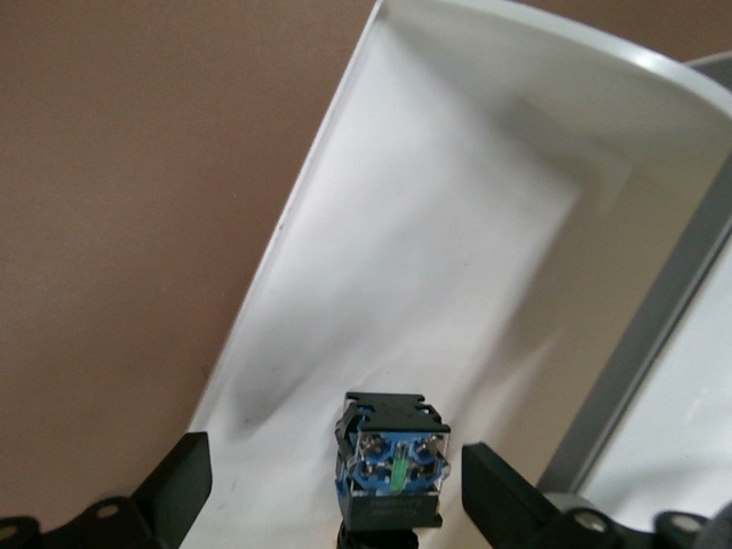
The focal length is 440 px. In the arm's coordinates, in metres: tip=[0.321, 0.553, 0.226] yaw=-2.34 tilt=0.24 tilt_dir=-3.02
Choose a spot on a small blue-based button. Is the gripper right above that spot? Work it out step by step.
Small blue-based button: pixel (394, 474)
Where the gripper would land: (339, 437)
Offset right in the image ≈ 0.016 m
Offset up in the image ≈ -0.004 m
Image right, in the arm's axes = (cos(yaw), sin(yaw)) = (cos(-2.34), sin(-2.34)) = (-0.696, -0.718)
Image up, in the arm's axes = (-sin(yaw), cos(yaw)) = (0.718, -0.696)
Move = offset right * image right + offset up * image up = 0.016 * (-0.696, -0.718) + (-0.004) * (0.718, -0.696) = (-0.014, -0.009) m
Target = tip + move = (0.321, 0.553) + (-0.014, -0.009) = (0.307, 0.544) m
Length of the move = sqrt((-0.014)^2 + (-0.009)^2) = 0.017 m
Lined up (within 0.02 m)? 0.017 < 0.02, so yes
